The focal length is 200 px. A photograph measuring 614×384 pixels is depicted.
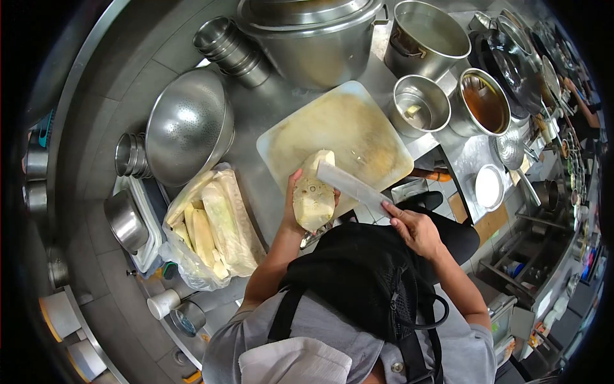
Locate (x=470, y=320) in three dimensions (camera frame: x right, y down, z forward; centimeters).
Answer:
(30.0, 23.1, 23.1)

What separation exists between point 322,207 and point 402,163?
0.301 meters

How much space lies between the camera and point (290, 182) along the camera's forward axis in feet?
1.493

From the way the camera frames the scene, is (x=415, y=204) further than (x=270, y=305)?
Yes

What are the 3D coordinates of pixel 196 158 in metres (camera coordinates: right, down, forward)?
(-0.428, -0.149, 0.620)

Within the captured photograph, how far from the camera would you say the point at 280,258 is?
1.392 ft

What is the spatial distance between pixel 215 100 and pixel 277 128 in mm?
265

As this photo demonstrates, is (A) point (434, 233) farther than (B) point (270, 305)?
Yes

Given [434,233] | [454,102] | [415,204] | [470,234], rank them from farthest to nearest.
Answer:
[415,204], [470,234], [454,102], [434,233]

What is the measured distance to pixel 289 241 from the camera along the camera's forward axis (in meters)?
0.440

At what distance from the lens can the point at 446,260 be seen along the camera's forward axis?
1.116 feet

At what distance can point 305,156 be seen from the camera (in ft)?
1.911

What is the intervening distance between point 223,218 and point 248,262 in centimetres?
15.3

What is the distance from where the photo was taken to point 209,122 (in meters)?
0.616

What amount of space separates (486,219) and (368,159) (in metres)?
1.502

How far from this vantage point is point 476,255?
4.225 feet

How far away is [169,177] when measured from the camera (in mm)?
530

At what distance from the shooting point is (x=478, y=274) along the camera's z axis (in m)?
1.213

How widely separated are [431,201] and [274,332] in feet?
3.319

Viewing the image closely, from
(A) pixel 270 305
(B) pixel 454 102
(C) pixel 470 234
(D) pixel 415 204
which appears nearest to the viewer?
(A) pixel 270 305

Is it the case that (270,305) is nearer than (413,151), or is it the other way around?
(270,305)

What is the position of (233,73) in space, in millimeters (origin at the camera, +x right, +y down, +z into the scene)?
(-262, -410, 507)

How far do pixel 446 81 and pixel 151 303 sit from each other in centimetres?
156.4
